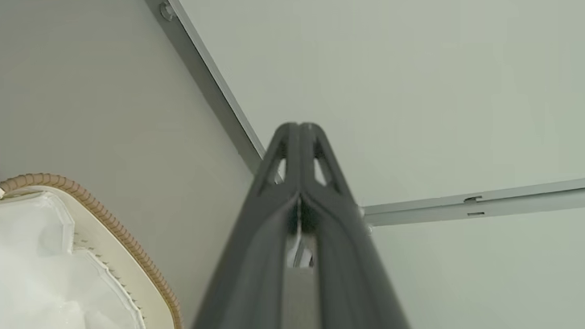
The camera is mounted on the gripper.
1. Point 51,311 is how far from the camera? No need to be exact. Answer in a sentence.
The distance from the camera to point 51,311 is 45 centimeters.
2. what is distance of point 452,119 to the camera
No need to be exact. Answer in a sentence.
The range from the camera to point 452,119 is 73 centimeters.
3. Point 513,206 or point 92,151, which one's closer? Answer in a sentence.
Of point 92,151 and point 513,206, the one in front from the camera's view is point 92,151.
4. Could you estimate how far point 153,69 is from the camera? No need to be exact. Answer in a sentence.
Measured from the camera, point 153,69 is 71 centimeters away.
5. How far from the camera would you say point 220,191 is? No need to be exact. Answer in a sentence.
The distance from the camera to point 220,191 is 85 centimeters.
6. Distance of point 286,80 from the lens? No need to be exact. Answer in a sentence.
Point 286,80 lies at roughly 74 centimeters from the camera.
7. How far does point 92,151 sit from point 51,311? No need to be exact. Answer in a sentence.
The distance of point 51,311 from point 92,151 is about 22 centimeters.
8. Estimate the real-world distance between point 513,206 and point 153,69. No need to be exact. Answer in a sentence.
The direct distance between point 513,206 and point 153,69 works out to 79 centimeters.
